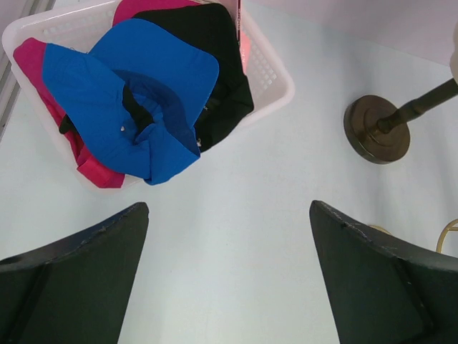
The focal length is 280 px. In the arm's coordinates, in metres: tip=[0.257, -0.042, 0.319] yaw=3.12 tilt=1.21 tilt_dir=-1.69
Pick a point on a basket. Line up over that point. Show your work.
Basket: at (275, 79)
Going straight down, the gripper lands at: (179, 246)
Offset right in the image ≈ 0.137 m
Offset up in the image ≈ 0.264 m
Image right, in the arm's axes = (cos(yaw), sin(yaw)) = (cos(3.12), sin(3.12)) = (-1.000, 0.022)
Image up, in the arm's axes = (-sin(yaw), cos(yaw)) = (-0.022, -1.000)
Move = offset right × image right + offset up × image up = 0.137 × (-1.000, 0.022) + 0.264 × (-0.022, -1.000) = (-0.143, -0.261) m
Goal = tip + move = (0.257, -0.042) + (-0.143, -0.261) = (0.114, -0.303) m
Length of the move = √((-0.143)² + (-0.261)²) = 0.298 m
Lined up before the move (within 0.02 m)? 0.298 ≥ 0.02, so no
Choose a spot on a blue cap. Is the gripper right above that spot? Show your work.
Blue cap: at (93, 104)
Going straight down, the gripper lands at: (179, 246)
Offset right in the image ≈ -0.112 m
Offset up in the image ≈ 0.137 m
Image right, in the arm's axes = (cos(yaw), sin(yaw)) = (cos(3.12), sin(3.12)) = (-1.000, 0.022)
Image up, in the arm's axes = (-sin(yaw), cos(yaw)) = (-0.022, -1.000)
Move = offset right × image right + offset up × image up = -0.112 × (-1.000, 0.022) + 0.137 × (-0.022, -1.000) = (0.109, -0.139) m
Goal = tip + move = (0.257, -0.042) + (0.109, -0.139) = (0.366, -0.181) m
Length of the move = √(0.109² + (-0.139)²) = 0.177 m
Lined up (within 0.02 m)? 0.177 ≥ 0.02, so no
